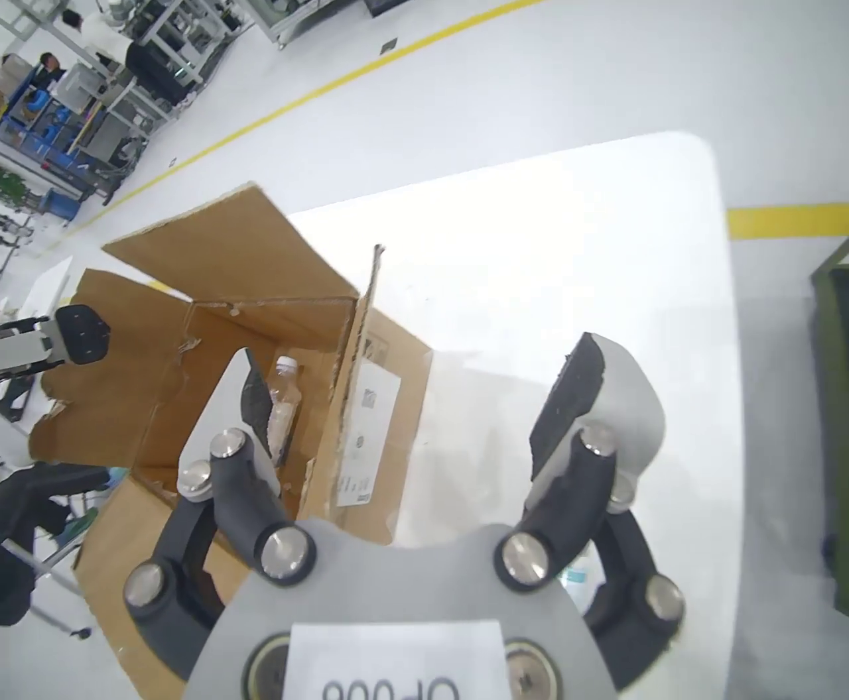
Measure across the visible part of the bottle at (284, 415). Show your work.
Real size ≈ 14.7 cm
Opposite edges: (284, 458), (285, 356)
Size in the image = sqrt((285 - 284)^2 + (458 - 356)^2) = 102 px
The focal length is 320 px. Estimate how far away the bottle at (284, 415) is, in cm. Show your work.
Depth = focal length * real size / size in the image = 320 * 14.7 / 102 = 46.1 cm
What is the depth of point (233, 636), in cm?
5.2
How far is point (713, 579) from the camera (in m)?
0.224
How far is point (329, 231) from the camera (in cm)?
60.0
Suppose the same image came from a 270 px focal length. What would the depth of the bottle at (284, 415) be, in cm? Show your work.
Depth = focal length * real size / size in the image = 270 * 14.7 / 102 = 38.9 cm
